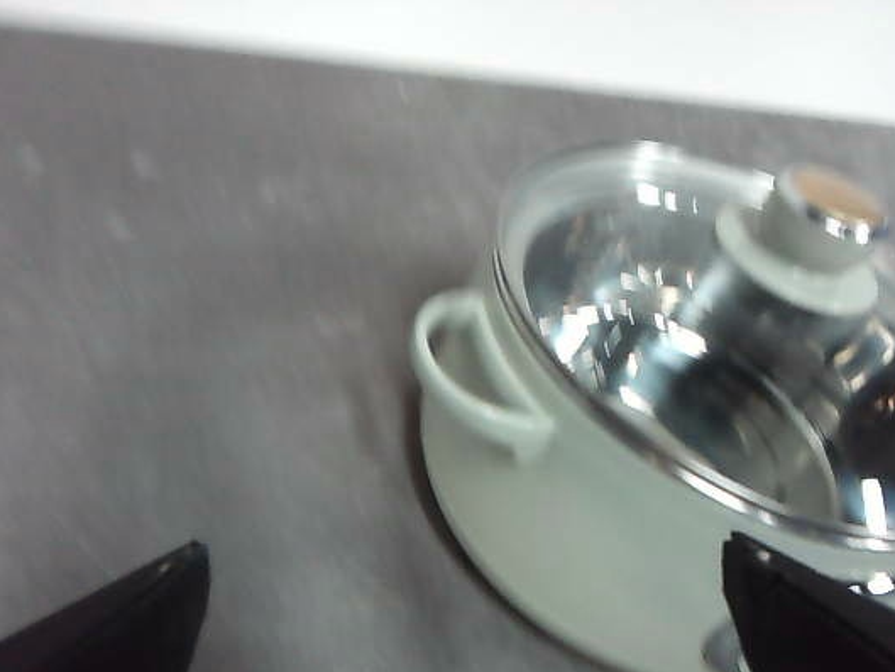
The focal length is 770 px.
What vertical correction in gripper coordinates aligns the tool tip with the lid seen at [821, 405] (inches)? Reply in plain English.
The up/down move of the end effector in its own frame that lines it up with the lid seen at [821, 405] is 2.8 inches down.

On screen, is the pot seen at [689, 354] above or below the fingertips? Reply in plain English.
The pot seen at [689, 354] appears above the fingertips in the image.

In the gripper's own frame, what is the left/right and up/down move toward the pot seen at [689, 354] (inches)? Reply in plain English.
To center the pot seen at [689, 354] on the tool axis, the gripper moves 4.8 inches right and 2.0 inches down.

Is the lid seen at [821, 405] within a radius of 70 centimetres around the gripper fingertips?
Yes.

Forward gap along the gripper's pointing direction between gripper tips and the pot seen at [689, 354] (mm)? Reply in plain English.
The remaining forward travel before the fingers are even with the pot seen at [689, 354] is 293 millimetres.

